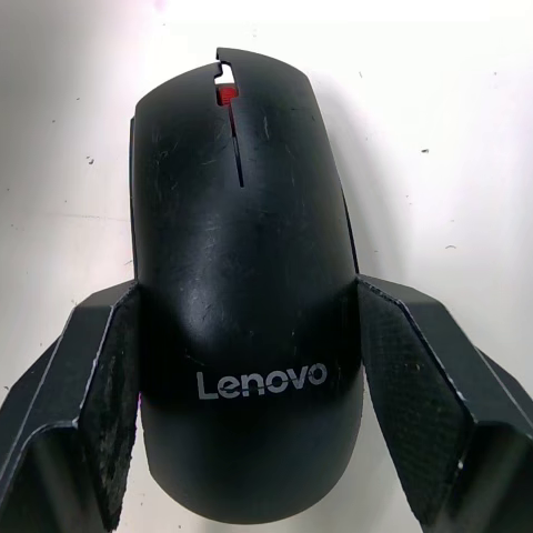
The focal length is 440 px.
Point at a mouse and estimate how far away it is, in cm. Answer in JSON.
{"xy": [245, 269], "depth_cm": 8.8}
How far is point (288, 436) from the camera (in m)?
0.082
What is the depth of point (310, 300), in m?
0.088
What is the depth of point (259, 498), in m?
0.084
